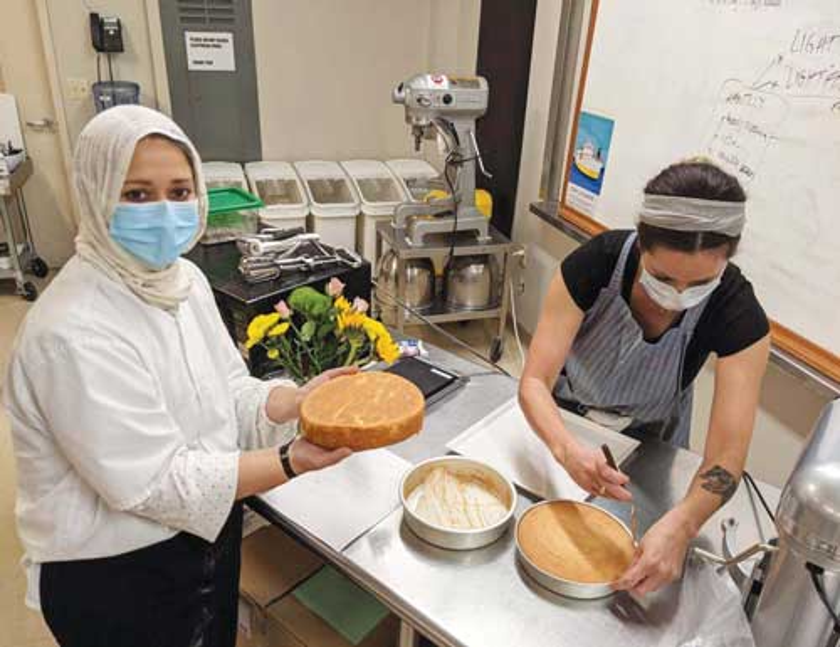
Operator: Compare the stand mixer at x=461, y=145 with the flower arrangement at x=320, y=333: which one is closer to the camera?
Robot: flower arrangement
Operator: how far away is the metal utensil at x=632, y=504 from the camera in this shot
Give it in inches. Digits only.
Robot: 72.4
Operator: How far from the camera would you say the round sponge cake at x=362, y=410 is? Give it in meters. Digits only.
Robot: 1.681
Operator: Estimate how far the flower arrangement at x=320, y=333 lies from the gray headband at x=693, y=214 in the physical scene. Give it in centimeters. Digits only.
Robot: 85.7
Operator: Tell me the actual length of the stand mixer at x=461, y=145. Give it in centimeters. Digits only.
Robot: 61.3
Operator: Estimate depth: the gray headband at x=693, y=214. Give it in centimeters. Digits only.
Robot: 176.4
